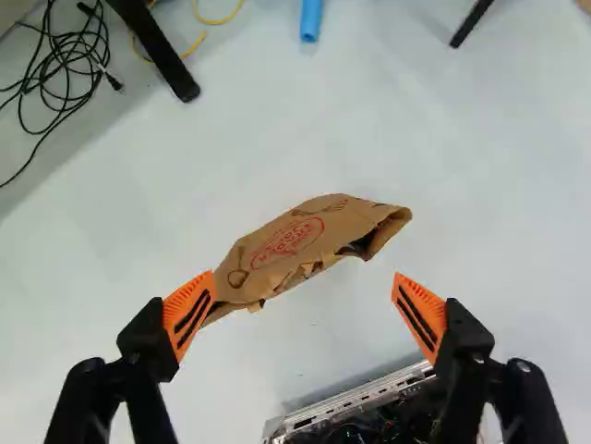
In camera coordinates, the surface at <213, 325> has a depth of 26 inches.
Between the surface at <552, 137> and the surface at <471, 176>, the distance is 11 inches.
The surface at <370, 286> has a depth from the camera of 26 inches.
